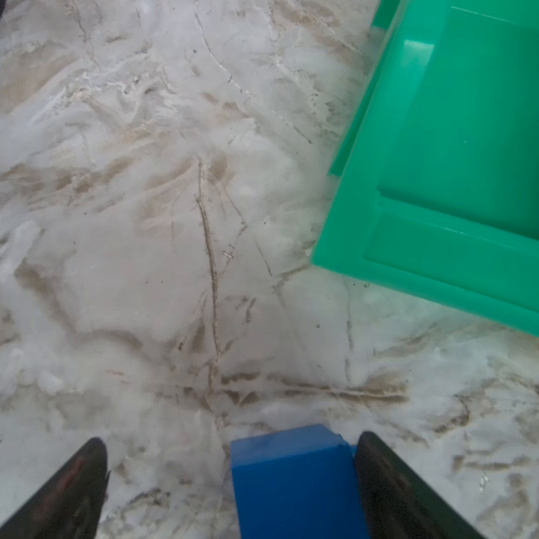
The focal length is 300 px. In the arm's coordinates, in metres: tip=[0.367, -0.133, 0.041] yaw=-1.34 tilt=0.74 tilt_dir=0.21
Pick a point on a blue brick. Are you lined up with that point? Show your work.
Blue brick: pixel (294, 480)
Going straight down, the gripper lands at: (229, 433)
Gap right in the image ~ 0.018 m
Gap up in the image ~ -0.006 m
Image right, in the arm's axes = (cos(yaw), sin(yaw)) = (cos(-1.34), sin(-1.34)) = (0.229, -0.973)
Image up, in the arm's axes = (-sin(yaw), cos(yaw)) = (0.973, 0.229)
Move = gap right * image right + gap up * image up = 0.018 * (0.229, -0.973) + (-0.006) * (0.973, 0.229) = (-0.002, -0.019) m
New position = tip + move = (0.367, -0.133) + (-0.002, -0.019) = (0.365, -0.152) m
Distance to move = sqrt((-0.002)**2 + (-0.019)**2) = 0.019 m
Lined up (within 0.02 m)? 0.019 < 0.02, so yes
